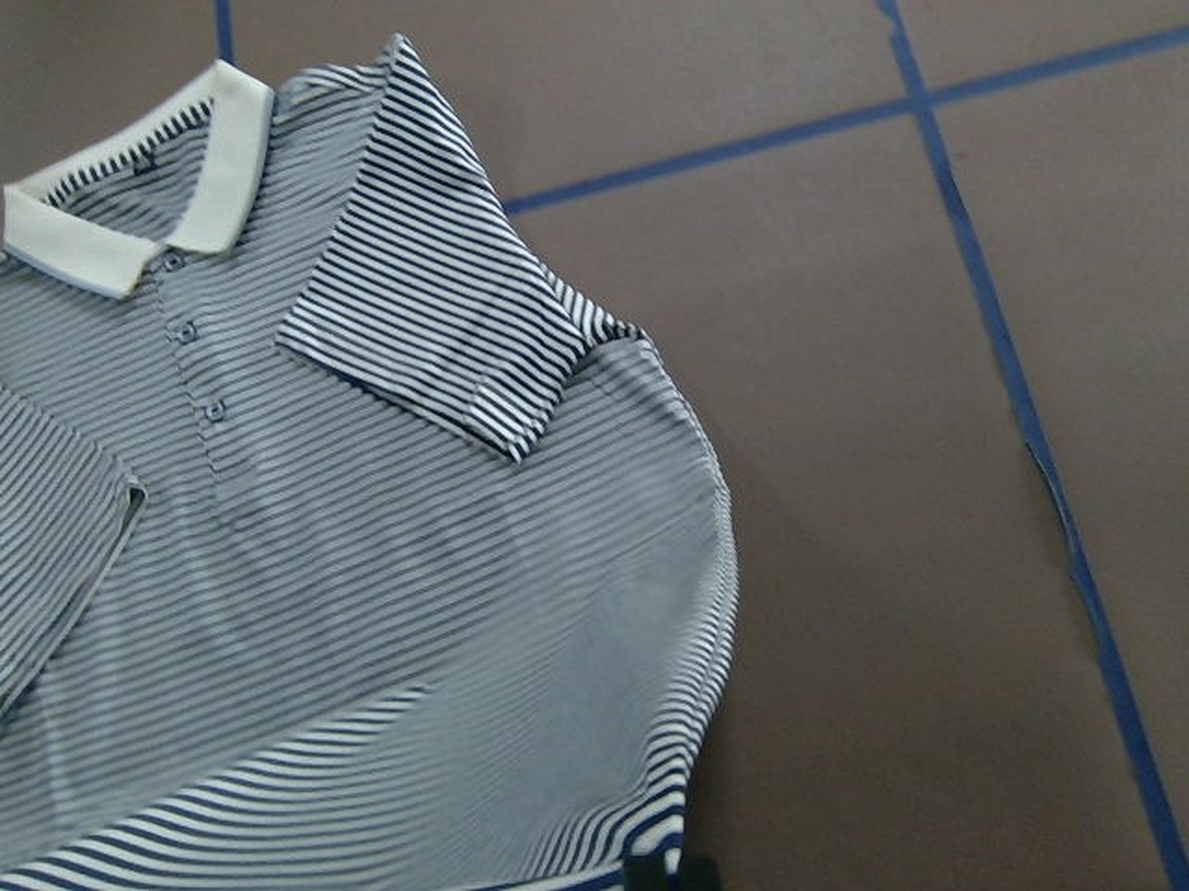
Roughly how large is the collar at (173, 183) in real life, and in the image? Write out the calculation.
Physical size: about 16.7 cm
Edge pixels: (34, 266), (269, 127)
Apparent size = sqrt((269 - 34)^2 + (266 - 127)^2) = 273 px
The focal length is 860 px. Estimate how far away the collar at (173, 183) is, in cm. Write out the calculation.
Distance = focal length * physical size / apparent size = 860 * 16.7 / 273 = 52.6 cm
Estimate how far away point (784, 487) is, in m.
0.431
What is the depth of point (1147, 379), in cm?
41.7
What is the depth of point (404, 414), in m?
0.464
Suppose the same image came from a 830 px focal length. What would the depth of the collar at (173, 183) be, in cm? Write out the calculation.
Distance = focal length * physical size / apparent size = 830 * 16.7 / 273 = 50.8 cm
